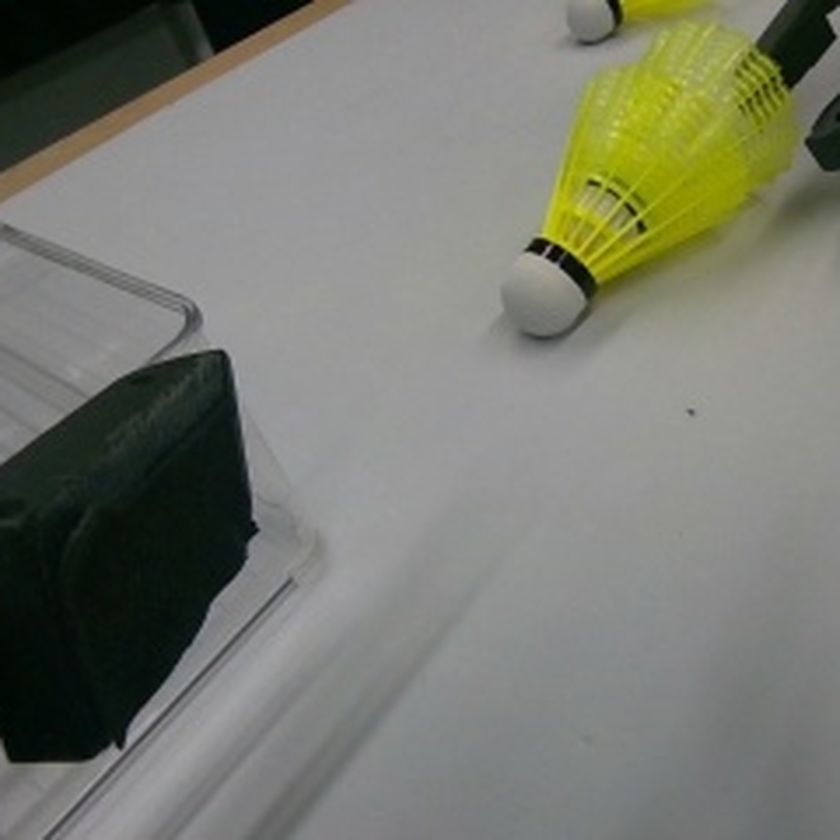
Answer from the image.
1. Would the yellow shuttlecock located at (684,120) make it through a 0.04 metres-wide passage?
No.
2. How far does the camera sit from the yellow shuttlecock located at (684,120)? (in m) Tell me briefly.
0.241 metres from the camera.
